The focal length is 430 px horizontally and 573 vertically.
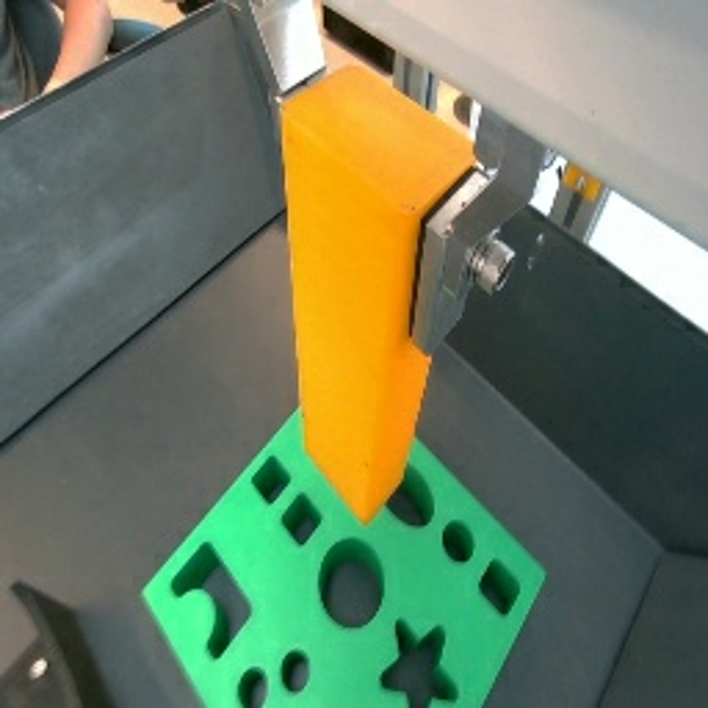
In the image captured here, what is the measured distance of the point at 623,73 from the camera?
63mm

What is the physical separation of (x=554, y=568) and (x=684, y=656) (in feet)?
0.32

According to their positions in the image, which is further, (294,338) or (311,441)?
(294,338)

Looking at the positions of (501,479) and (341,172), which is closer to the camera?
(341,172)

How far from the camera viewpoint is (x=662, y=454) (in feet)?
1.22

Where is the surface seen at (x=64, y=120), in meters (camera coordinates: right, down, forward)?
(-0.312, -0.195, 0.474)

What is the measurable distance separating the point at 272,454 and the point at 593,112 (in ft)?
1.18

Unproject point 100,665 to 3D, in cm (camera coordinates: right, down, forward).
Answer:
(-21.1, 20.2, 36.8)

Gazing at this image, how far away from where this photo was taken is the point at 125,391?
0.49 m

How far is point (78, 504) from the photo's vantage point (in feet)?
1.41

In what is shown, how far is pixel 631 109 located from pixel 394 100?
7.4cm

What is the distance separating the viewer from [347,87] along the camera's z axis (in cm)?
12.9

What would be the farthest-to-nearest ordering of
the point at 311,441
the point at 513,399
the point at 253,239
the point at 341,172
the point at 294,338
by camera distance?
the point at 253,239 → the point at 294,338 → the point at 513,399 → the point at 311,441 → the point at 341,172

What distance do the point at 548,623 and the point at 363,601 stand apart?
164 millimetres

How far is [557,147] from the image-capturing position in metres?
0.07

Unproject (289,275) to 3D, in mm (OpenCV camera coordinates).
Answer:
(-74, -77, 561)

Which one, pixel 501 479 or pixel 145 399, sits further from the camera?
pixel 145 399

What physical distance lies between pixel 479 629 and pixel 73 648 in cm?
32.8

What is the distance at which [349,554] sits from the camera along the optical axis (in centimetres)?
38.6

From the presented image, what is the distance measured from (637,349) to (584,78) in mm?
357

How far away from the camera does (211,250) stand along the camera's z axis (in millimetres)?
565

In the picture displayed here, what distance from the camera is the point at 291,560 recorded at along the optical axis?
0.35 meters

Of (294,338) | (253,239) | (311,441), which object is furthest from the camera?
(253,239)
